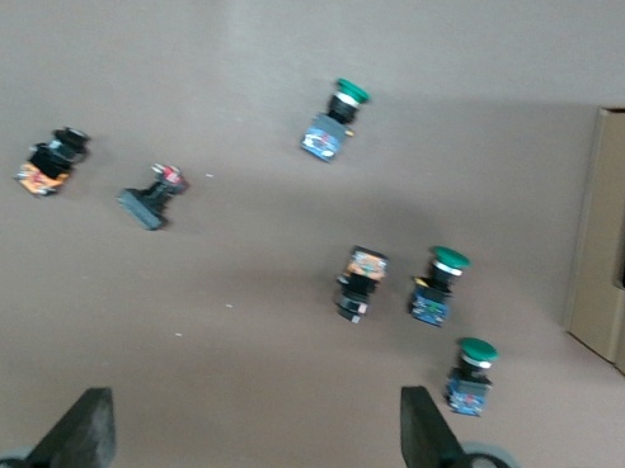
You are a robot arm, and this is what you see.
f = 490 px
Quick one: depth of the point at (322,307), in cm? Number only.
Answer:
54
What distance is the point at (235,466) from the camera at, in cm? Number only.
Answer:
59
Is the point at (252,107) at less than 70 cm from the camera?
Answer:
yep
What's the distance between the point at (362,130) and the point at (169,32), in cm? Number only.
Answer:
22
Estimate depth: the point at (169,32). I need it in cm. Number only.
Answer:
48
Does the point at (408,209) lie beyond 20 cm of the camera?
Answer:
yep
